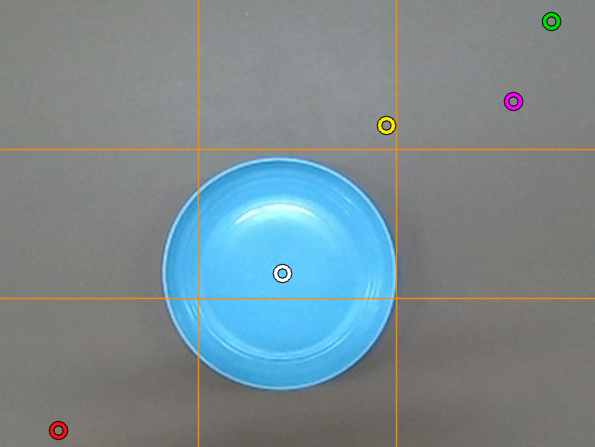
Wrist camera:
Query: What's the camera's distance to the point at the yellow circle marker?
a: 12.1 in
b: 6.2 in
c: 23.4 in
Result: c
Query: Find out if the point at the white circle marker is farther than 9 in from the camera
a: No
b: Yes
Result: b
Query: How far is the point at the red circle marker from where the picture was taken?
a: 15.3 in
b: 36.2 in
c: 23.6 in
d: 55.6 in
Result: c
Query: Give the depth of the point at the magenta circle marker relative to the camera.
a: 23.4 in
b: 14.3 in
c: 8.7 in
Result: a
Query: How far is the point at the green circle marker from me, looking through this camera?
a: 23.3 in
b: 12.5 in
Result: a
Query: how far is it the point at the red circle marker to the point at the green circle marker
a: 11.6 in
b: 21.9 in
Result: b
